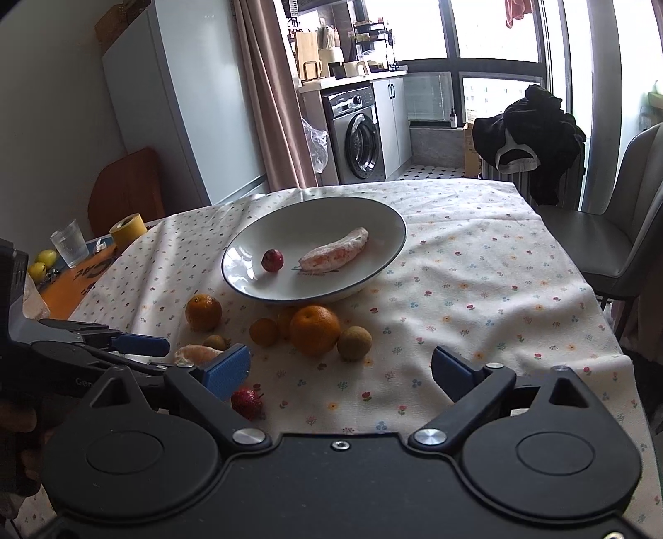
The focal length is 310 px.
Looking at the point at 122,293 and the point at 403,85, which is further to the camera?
the point at 403,85

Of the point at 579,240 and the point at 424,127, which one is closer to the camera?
the point at 579,240

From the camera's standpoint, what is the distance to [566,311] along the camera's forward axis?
0.744ft

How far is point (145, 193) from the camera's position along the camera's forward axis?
991mm

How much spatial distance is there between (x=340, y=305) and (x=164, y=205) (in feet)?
3.96

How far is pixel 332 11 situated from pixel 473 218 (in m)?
2.95

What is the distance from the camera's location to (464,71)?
2091 millimetres

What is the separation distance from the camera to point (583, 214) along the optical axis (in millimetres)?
891

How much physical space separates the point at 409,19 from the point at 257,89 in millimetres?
2014

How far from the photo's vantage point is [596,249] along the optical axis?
0.72 m

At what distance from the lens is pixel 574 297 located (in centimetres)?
23.5

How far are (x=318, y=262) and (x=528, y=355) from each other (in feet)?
0.74

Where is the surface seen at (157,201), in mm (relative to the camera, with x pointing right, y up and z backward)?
(-693, 270, -999)

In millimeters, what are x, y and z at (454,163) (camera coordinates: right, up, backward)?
(1027, 984, -2533)

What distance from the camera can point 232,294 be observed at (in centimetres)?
34.5

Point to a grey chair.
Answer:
[613, 232]

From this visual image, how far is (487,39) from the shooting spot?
1797 millimetres

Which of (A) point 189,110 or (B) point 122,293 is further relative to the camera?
(A) point 189,110

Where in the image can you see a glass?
[69, 243]

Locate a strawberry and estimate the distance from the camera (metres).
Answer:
(248, 403), 0.204 metres
